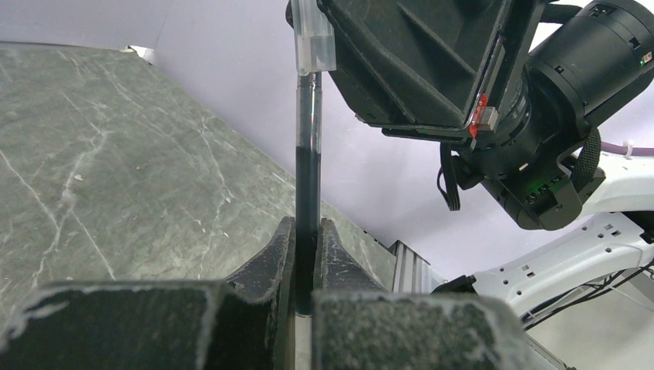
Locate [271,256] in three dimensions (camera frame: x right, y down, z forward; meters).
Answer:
(-0.016, 0.020, 0.098)

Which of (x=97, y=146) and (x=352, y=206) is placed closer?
(x=97, y=146)

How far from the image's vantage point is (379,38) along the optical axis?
0.12 metres

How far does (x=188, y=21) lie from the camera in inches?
28.05

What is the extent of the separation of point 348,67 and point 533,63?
0.15 meters

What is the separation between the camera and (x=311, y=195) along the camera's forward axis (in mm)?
124

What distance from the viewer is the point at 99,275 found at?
1.065 feet

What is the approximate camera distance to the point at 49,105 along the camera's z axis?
0.45 meters

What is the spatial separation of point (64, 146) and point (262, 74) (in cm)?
39.8

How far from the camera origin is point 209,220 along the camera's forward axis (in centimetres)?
46.8

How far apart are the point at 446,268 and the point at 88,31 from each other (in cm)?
86.7

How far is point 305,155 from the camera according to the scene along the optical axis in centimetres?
12.3

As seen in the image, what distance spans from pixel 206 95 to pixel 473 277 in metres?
0.66

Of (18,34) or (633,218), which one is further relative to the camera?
(18,34)

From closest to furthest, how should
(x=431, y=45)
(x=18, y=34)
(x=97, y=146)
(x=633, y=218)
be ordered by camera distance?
(x=431, y=45)
(x=633, y=218)
(x=97, y=146)
(x=18, y=34)

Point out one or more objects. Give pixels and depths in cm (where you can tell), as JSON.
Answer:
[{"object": "clear cap", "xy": [314, 43]}, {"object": "pen", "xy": [307, 177], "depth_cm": 12.3}]

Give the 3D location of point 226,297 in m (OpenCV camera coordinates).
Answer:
(-0.011, 0.013, 0.038)

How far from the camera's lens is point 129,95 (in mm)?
573
